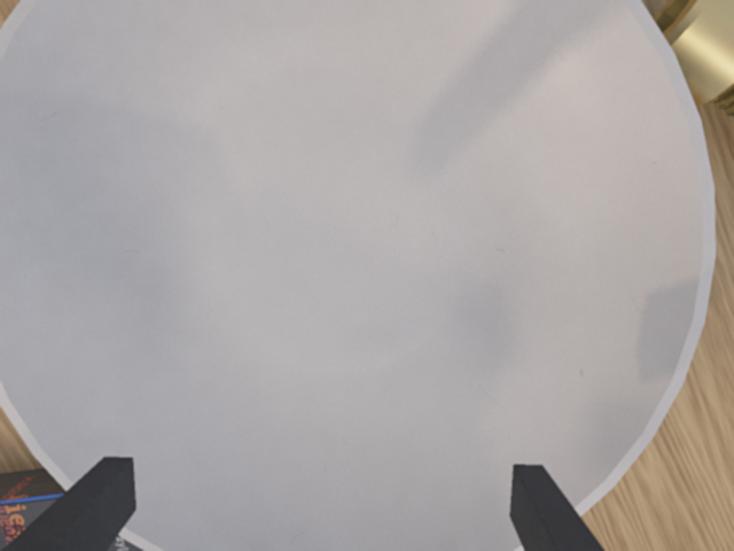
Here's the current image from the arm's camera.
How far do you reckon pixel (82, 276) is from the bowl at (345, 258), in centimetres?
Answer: That's roughly 7.7 centimetres.
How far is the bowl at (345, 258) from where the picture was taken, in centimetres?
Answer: 16.5 centimetres from the camera.
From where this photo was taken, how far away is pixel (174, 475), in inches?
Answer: It's roughly 6.2 inches from the lens.
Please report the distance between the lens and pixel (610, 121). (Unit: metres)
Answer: It's roughly 0.136 metres from the lens.
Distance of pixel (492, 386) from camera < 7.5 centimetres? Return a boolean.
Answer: False
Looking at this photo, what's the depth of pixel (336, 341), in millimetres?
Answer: 170 millimetres.
